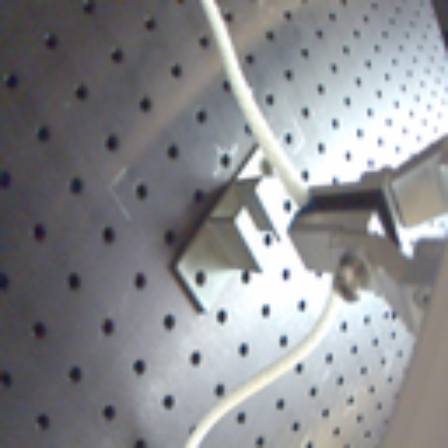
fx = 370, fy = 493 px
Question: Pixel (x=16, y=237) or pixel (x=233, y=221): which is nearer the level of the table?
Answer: pixel (x=16, y=237)

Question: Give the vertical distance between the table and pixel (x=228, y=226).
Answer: 2.1 cm

